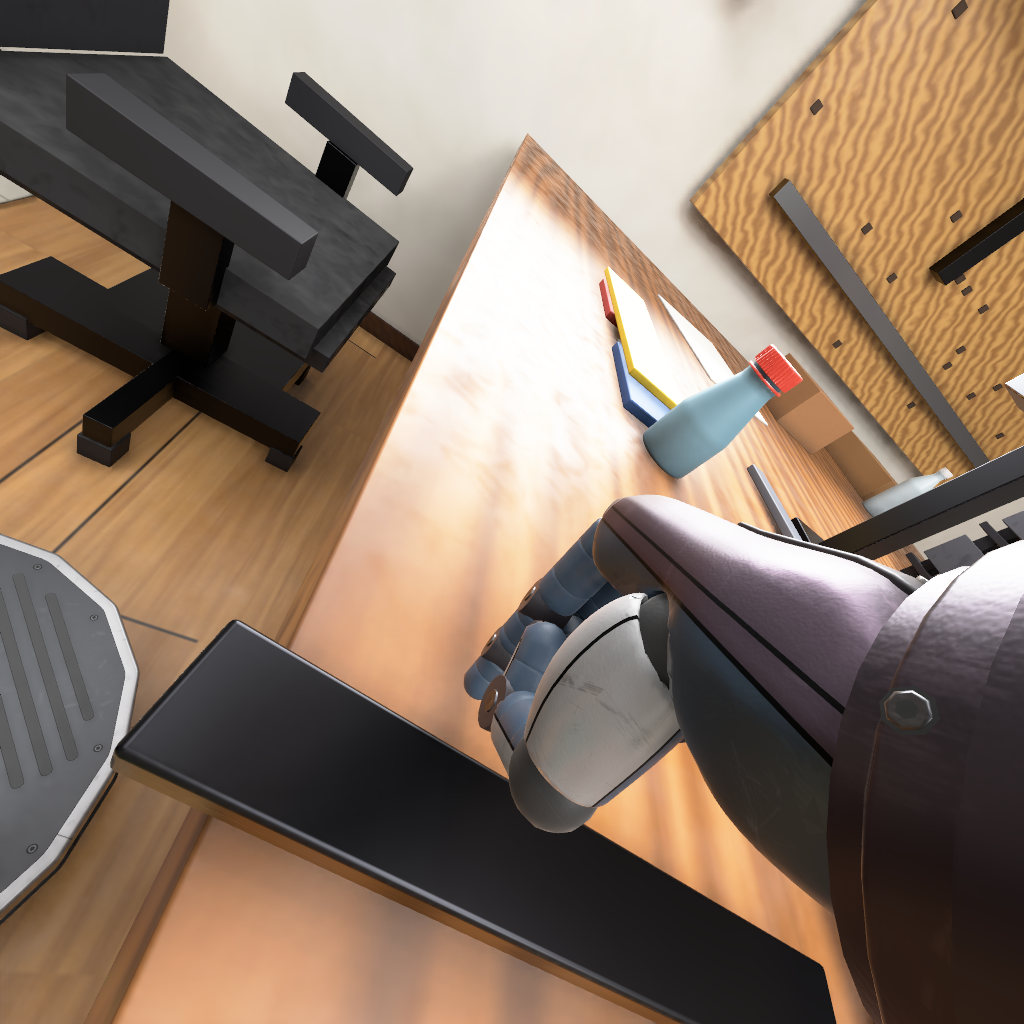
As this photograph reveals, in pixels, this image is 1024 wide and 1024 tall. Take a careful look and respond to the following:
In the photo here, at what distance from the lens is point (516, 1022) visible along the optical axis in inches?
4.68

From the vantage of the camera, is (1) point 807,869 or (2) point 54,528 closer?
(1) point 807,869

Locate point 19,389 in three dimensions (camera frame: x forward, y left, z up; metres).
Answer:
(0.899, 1.009, 0.251)

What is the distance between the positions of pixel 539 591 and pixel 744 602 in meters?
0.076

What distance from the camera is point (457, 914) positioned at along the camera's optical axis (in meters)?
0.109

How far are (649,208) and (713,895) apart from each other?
171.0cm

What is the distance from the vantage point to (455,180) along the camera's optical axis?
1.396m

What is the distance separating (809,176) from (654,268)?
469 millimetres

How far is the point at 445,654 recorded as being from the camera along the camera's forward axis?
0.167 metres

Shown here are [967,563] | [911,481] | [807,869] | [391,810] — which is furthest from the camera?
[911,481]

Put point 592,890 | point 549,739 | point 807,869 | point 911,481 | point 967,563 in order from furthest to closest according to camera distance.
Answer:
point 911,481 → point 967,563 → point 592,890 → point 549,739 → point 807,869

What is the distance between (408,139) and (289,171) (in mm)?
559

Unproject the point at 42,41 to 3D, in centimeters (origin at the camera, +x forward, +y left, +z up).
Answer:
(67.0, 71.7, 71.8)

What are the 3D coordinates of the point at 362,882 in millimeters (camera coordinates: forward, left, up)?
(109, 37, -92)

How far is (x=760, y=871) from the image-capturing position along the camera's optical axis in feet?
0.687

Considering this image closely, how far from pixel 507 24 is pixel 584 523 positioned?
1554 mm

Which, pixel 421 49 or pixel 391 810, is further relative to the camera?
pixel 421 49

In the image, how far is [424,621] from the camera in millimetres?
169

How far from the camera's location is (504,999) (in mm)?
120

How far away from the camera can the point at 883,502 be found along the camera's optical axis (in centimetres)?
136.9

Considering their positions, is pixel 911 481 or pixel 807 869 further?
pixel 911 481

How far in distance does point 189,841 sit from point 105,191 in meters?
0.889

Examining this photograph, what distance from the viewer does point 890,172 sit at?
1.245 m
